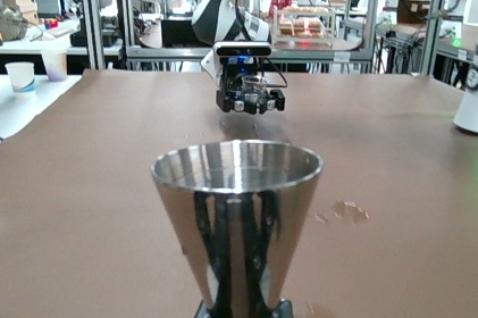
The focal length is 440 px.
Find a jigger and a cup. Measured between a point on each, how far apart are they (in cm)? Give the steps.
Jigger: pixel (237, 197), depth ≈ 10.2 cm
Cup: pixel (21, 72), depth ≈ 114.2 cm
Gap across the image ≈ 70.4 cm
Depth gap = 114.2 - 10.2 = 104.0 cm
Total distance = sqrt(gap across the image^2 + depth gap^2) = sqrt(70.4^2 + 104.0^2) = 125.6 cm
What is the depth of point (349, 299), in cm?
44.5
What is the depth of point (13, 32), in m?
2.093
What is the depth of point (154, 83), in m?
1.330
